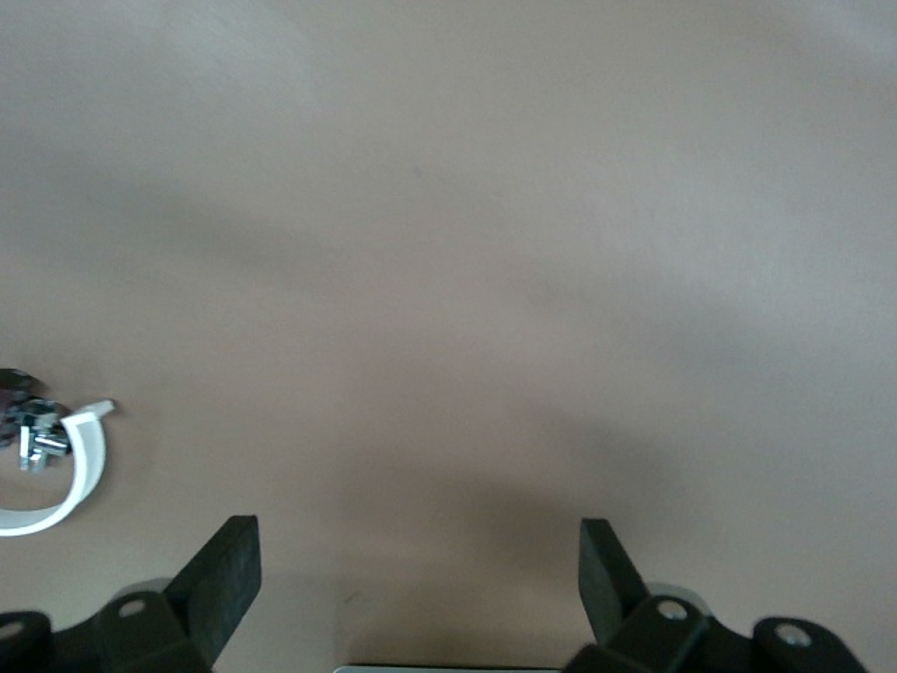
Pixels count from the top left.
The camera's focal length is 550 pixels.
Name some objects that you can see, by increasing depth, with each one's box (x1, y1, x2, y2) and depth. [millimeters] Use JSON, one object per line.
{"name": "white curved plastic hook", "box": [0, 400, 114, 537], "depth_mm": 422}
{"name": "shiny metal part", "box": [18, 398, 70, 473], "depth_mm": 425}

